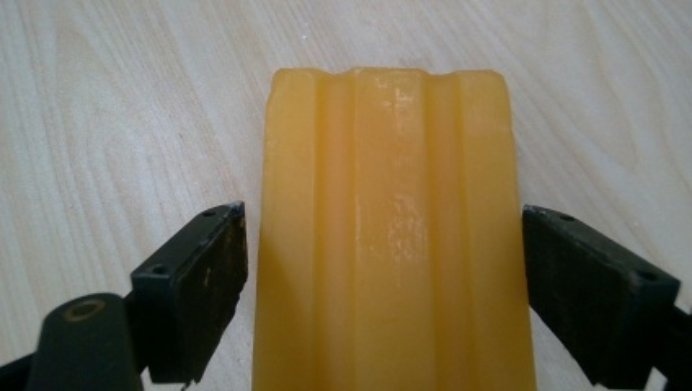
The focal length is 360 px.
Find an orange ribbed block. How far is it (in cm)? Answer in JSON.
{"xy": [392, 298], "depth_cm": 9.1}
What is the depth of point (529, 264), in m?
0.08
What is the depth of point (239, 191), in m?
0.13
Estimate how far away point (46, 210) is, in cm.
12.5
